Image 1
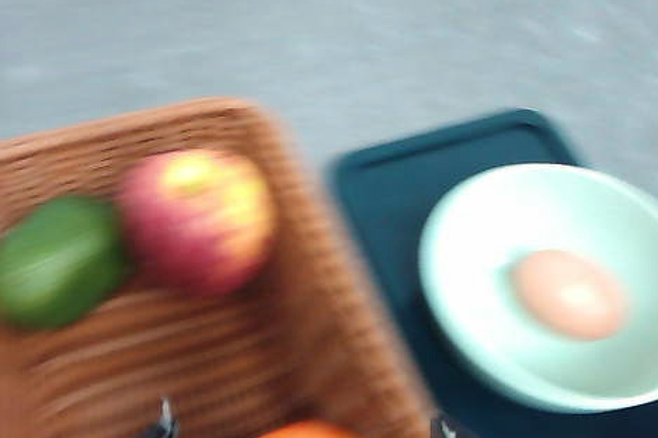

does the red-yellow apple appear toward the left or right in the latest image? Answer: left
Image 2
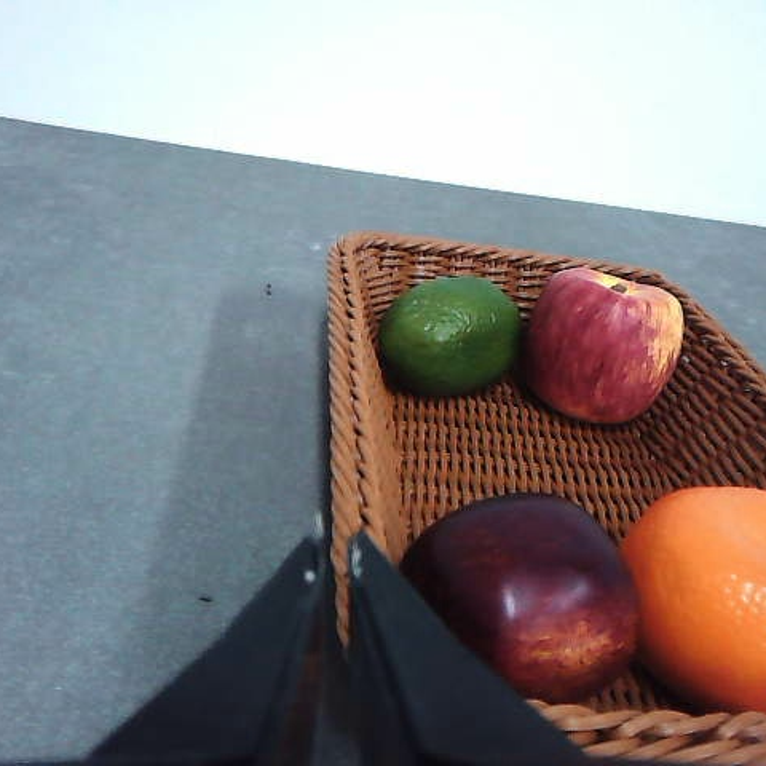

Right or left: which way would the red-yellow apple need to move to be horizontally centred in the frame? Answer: left
